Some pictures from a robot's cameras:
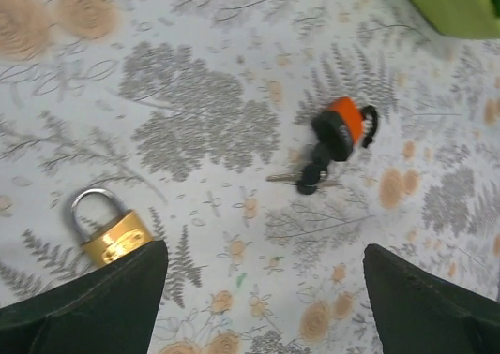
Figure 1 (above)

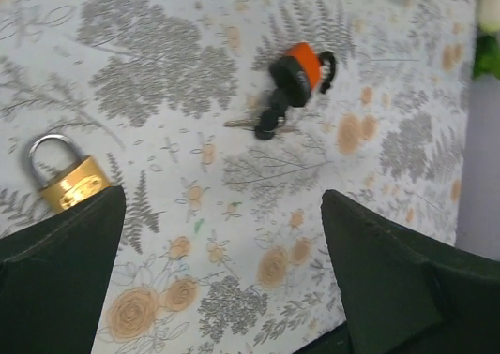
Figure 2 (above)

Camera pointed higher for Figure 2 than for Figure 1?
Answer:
No.
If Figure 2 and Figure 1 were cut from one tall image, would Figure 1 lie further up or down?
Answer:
Up.
